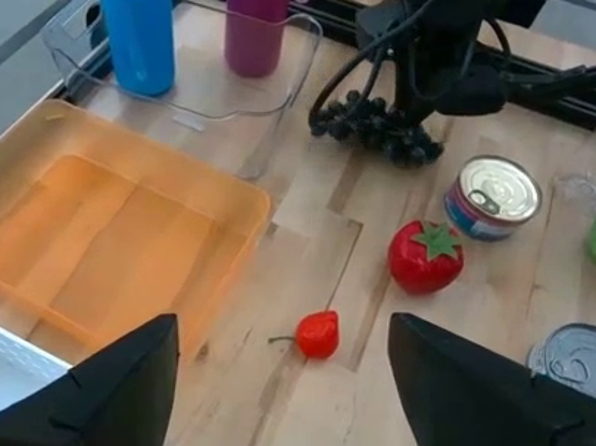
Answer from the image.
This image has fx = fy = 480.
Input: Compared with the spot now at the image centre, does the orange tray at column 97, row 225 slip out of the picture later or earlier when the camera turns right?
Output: Earlier
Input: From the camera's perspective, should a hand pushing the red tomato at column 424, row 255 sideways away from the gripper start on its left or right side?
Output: Left
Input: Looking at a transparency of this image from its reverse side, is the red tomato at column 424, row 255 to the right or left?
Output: Left
